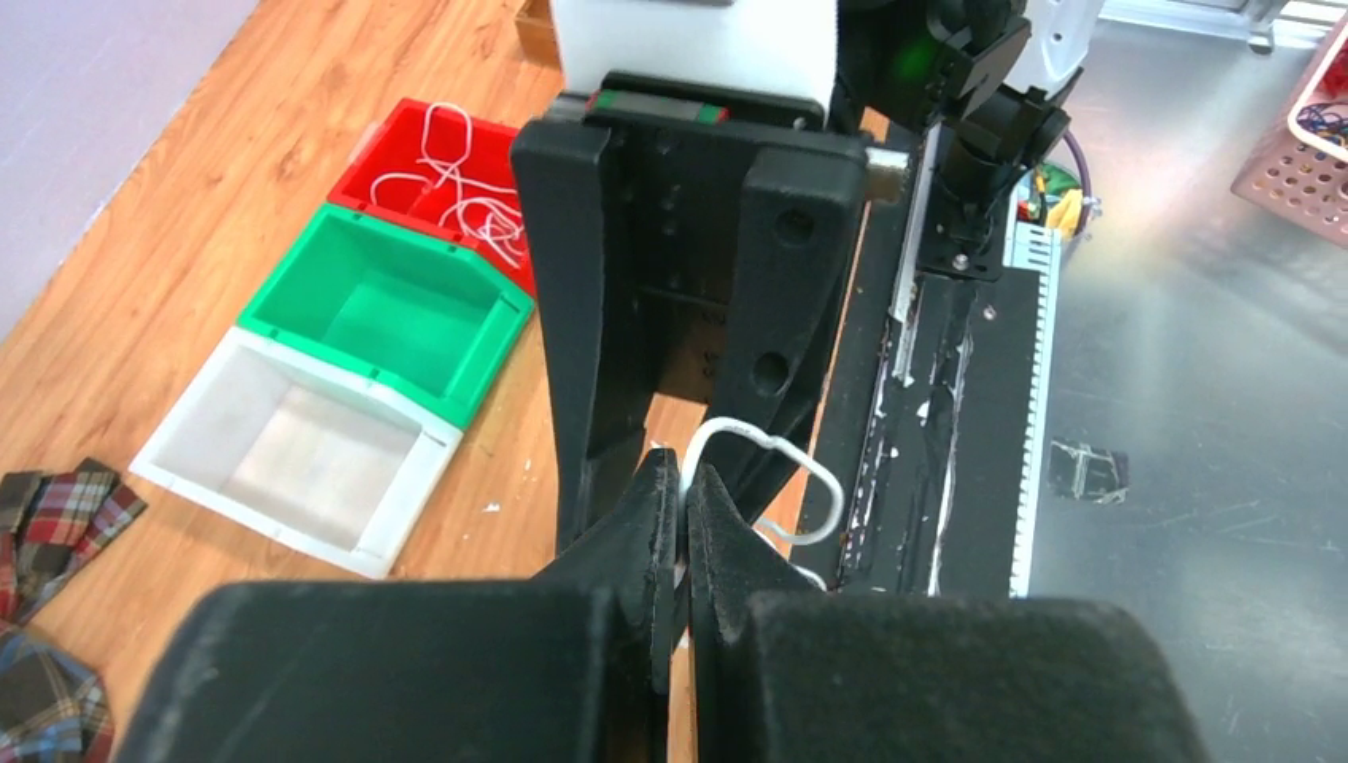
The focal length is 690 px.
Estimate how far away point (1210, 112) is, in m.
0.651
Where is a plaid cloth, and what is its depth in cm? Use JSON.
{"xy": [53, 700], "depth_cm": 45.9}
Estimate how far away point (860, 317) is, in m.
0.582
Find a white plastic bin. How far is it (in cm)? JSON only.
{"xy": [288, 444], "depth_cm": 54.7}
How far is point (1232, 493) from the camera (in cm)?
50.6
